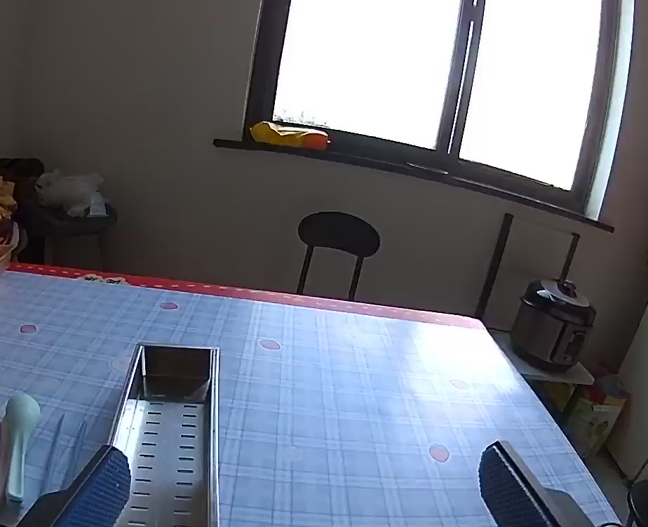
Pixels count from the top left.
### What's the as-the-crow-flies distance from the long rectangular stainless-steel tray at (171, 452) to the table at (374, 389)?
Just about 0.264 metres.

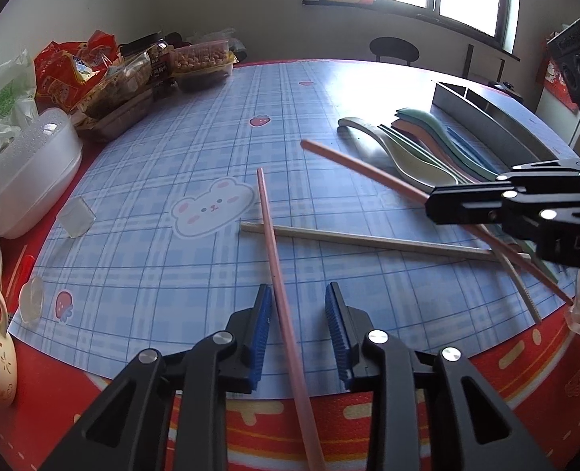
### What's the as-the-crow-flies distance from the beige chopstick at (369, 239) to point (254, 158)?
Just about 0.127 metres.

